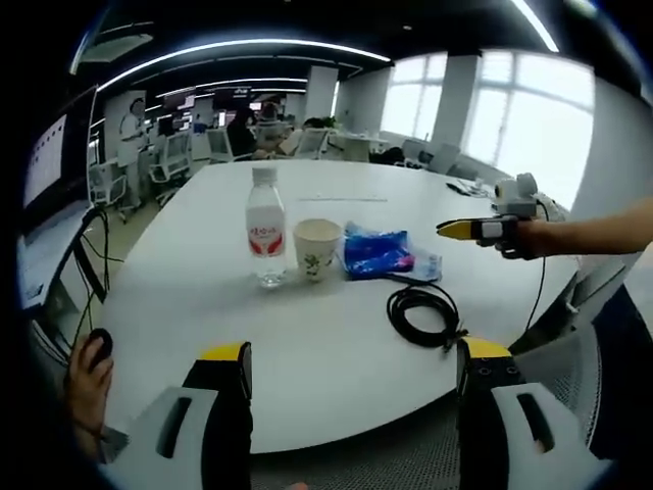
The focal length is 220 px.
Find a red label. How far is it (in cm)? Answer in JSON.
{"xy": [267, 226], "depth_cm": 25.5}
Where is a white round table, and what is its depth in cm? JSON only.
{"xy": [337, 357], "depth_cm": 23.7}
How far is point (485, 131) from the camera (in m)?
2.030
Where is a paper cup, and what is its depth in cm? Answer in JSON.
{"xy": [316, 248], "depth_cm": 30.0}
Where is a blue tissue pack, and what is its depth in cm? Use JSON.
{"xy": [381, 252], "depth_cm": 39.2}
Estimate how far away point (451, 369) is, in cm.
23.3
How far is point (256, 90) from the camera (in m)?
4.370
